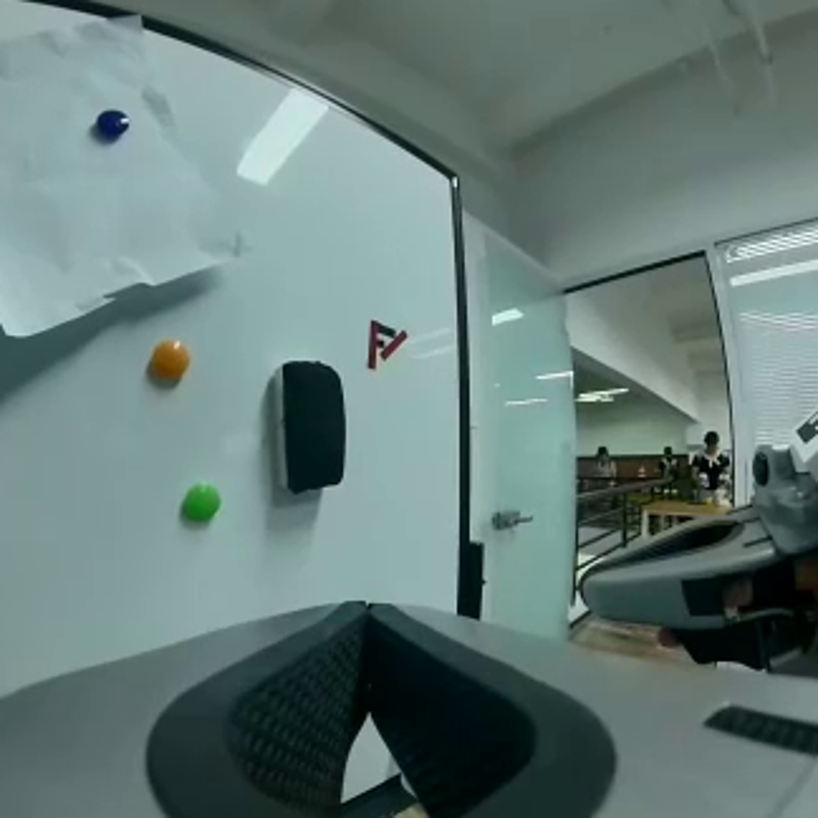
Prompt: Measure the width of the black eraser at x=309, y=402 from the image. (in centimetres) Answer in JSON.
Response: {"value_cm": 5.9}

